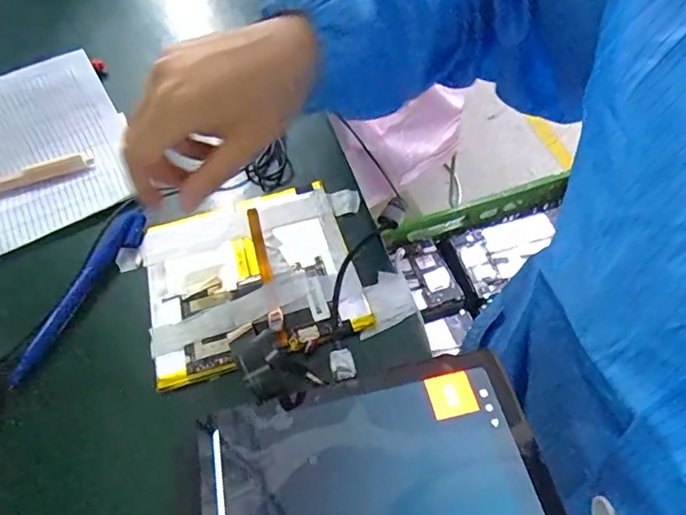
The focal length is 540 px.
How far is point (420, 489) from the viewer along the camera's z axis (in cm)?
24.0

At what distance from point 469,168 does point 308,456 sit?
1.124 m

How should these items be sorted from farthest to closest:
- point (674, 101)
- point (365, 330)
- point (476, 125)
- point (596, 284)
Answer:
point (476, 125)
point (365, 330)
point (596, 284)
point (674, 101)

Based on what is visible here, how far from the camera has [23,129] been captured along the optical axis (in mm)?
440

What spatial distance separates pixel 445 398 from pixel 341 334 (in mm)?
78

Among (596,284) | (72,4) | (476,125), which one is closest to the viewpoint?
(596,284)

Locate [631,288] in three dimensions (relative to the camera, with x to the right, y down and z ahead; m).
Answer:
(0.118, 0.013, 0.220)

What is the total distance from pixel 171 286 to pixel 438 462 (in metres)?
0.197

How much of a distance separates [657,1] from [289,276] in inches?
9.05

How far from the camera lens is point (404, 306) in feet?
1.058

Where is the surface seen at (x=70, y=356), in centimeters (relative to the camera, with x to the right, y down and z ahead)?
(-16.8, 6.1, 33.1)

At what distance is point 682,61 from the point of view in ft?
0.652

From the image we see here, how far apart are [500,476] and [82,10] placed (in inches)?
26.24

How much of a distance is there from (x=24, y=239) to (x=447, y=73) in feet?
1.060

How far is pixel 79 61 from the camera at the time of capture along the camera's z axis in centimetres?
45.9

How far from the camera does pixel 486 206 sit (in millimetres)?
1028

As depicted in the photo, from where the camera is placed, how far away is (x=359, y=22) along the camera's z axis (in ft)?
0.924

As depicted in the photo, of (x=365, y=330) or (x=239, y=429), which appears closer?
(x=239, y=429)

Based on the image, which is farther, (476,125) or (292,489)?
(476,125)

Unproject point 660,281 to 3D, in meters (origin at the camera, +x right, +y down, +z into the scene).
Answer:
(0.122, 0.009, 0.207)

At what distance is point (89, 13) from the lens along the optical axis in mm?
637

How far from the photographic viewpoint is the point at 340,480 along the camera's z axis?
0.243m

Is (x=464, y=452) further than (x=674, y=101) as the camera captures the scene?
Yes
